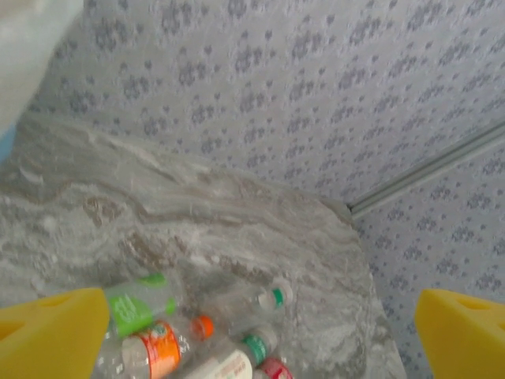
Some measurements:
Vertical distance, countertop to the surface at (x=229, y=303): 4 cm
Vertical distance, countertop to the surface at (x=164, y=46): 18 cm
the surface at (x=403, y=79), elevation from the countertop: 34 cm
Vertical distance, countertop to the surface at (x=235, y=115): 12 cm
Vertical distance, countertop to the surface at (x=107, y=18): 18 cm
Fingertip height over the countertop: 35 cm
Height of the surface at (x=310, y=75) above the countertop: 26 cm
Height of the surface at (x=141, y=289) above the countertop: 6 cm
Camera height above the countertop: 43 cm
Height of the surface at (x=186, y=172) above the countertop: 0 cm
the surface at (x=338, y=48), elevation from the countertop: 32 cm
